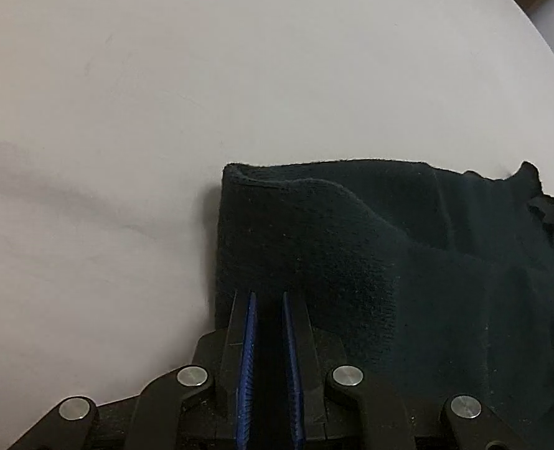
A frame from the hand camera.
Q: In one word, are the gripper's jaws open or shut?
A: Open
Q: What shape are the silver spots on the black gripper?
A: The silver spots are round.
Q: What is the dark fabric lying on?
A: The dark fabric is lying on a white surface.
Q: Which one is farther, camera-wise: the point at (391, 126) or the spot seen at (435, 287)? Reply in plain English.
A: The more distant is the point at (391, 126).
